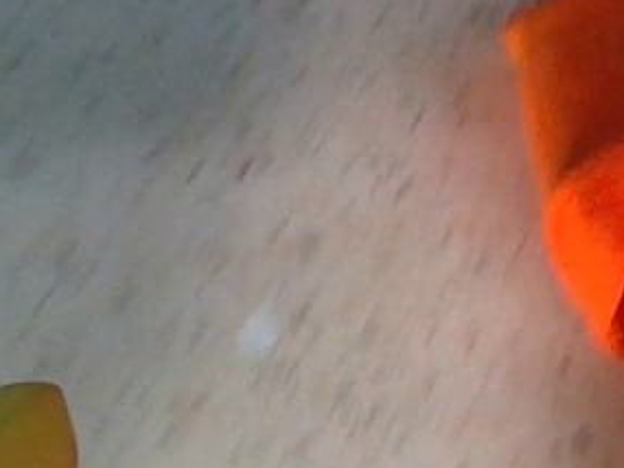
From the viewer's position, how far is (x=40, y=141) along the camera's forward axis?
158 mm

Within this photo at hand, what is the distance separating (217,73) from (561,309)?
85mm

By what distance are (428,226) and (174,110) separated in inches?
2.13

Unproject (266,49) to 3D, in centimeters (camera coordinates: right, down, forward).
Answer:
(-0.9, -3.5, 16.1)

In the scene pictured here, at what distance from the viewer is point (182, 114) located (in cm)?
16.0

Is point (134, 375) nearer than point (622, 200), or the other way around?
point (622, 200)

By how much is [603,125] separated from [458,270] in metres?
0.048

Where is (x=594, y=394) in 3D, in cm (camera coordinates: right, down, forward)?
(6.0, 3.4, 18.0)

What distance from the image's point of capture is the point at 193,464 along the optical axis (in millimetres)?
169

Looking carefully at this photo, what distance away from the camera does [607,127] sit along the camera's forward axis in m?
0.134

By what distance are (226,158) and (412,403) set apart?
0.200 ft

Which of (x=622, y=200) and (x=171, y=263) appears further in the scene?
(x=171, y=263)

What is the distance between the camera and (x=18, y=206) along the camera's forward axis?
159 millimetres

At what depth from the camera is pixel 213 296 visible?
16.6 cm

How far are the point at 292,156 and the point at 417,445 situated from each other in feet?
0.207

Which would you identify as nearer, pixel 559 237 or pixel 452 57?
pixel 559 237

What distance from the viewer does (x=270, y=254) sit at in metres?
0.166

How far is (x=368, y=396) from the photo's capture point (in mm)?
173

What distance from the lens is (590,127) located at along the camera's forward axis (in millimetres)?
136

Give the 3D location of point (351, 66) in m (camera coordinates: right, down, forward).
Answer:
(0.008, -0.033, 0.164)

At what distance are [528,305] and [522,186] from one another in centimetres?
2.4
